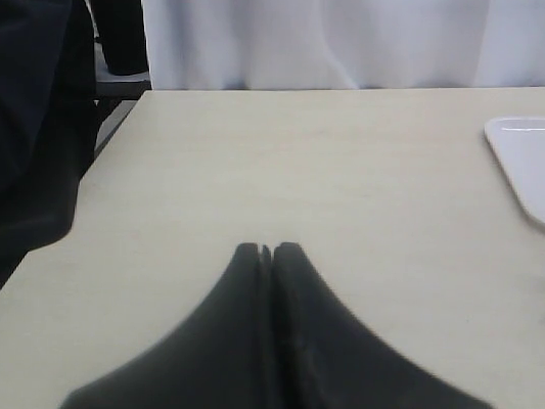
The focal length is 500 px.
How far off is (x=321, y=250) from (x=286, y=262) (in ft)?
0.997

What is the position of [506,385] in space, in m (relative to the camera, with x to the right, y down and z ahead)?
(0.137, 0.106, 0.305)

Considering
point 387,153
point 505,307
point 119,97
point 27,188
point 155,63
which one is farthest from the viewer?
point 119,97

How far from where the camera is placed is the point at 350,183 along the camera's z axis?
48.2 cm

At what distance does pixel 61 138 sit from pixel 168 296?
21.9cm

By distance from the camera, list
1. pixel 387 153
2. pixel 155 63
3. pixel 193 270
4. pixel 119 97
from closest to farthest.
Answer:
pixel 193 270 < pixel 387 153 < pixel 155 63 < pixel 119 97

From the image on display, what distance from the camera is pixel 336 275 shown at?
1.260 feet

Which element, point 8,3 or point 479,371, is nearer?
point 479,371

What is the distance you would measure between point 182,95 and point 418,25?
0.315 m

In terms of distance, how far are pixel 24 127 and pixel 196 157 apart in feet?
0.589

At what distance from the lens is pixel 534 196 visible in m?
0.446

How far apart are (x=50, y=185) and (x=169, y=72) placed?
0.909ft

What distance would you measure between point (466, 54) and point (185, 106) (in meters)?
0.360

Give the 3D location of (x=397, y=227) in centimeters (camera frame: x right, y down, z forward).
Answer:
(10.5, 1.9, 42.6)

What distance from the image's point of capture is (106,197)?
485 mm

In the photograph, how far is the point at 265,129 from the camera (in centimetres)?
57.9

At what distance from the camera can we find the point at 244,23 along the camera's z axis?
614 mm

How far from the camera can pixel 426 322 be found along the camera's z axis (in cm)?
34.6

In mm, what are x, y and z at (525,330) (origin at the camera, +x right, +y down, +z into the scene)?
(164, 81, 336)

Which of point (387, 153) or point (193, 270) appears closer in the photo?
point (193, 270)

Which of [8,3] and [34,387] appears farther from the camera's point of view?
[8,3]

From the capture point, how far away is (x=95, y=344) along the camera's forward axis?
1.139ft

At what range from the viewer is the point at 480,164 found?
1.627ft
